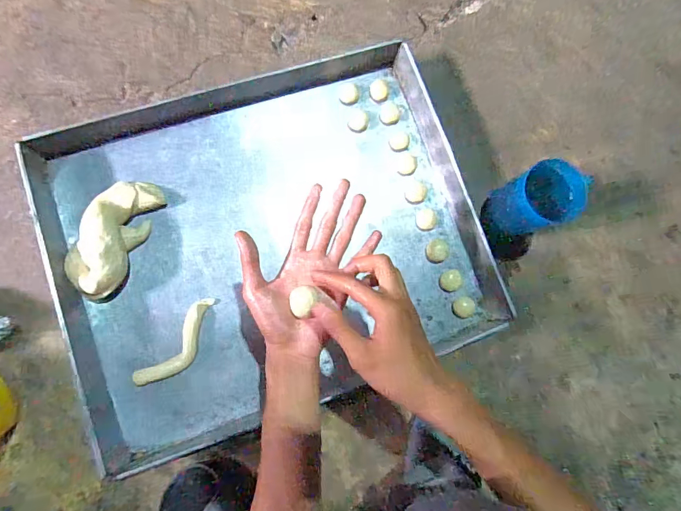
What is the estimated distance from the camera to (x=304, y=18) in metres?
0.57

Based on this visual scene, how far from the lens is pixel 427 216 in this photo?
0.58 metres

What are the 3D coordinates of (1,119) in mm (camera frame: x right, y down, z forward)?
(-422, -169, 486)

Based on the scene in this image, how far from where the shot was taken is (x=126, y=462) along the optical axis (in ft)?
1.52

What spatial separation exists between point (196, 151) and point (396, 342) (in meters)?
0.37

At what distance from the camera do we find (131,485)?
1.567 ft

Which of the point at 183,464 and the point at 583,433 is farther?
the point at 583,433

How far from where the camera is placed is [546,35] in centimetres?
62.7

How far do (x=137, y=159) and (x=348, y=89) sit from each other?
0.30 m

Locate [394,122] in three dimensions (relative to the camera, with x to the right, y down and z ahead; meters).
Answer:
(0.077, -0.191, 0.581)

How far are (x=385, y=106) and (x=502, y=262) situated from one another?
278 mm

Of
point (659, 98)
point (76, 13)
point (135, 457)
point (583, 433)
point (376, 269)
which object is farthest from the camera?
point (659, 98)

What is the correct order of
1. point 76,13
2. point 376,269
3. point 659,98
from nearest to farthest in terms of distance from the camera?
point 376,269, point 76,13, point 659,98

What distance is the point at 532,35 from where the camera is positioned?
0.62 m

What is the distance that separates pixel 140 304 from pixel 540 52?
0.69 metres

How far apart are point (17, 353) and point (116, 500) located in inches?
8.37

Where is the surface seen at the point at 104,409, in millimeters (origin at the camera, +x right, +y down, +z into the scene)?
(-283, 185, 473)

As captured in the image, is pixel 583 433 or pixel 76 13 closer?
pixel 76 13

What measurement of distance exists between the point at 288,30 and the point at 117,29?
0.23 m

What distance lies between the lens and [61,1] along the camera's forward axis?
0.52 meters

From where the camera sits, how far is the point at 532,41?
2.033 ft

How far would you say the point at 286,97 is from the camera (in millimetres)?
556

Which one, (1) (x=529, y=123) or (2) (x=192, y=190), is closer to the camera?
(2) (x=192, y=190)
